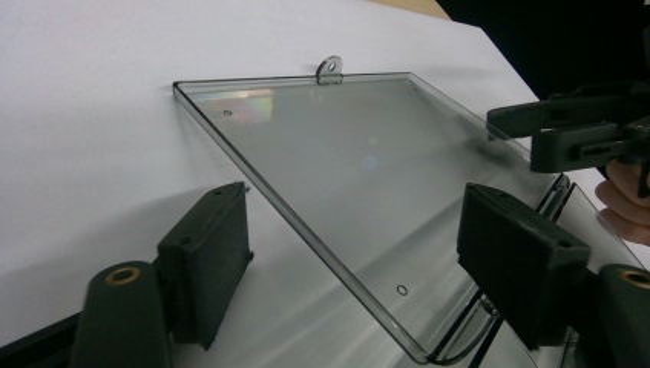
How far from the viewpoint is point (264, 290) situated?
0.355 feet

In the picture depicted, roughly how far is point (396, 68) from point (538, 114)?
0.111m

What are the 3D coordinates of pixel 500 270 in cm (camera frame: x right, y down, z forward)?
(4.2, 2.1, 7.8)

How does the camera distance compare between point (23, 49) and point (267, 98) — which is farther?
point (267, 98)

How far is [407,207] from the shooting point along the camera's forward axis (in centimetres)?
17.2

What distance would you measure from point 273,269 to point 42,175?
7.2 cm

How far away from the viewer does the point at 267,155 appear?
13.9 cm

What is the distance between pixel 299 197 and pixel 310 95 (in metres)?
0.065

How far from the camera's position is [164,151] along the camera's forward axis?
0.375 ft

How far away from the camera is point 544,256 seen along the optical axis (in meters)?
0.065

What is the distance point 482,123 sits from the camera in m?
0.291

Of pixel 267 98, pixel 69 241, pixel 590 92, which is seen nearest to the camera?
pixel 69 241

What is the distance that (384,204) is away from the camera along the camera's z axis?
163 millimetres

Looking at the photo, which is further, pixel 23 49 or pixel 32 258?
pixel 23 49

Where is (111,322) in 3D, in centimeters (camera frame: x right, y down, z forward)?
(-3.0, 2.0, 4.7)

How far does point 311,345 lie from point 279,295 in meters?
0.019

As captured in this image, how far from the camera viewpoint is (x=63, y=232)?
3.41 inches

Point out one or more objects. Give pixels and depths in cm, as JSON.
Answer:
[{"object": "lid", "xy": [361, 167], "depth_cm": 16.8}]
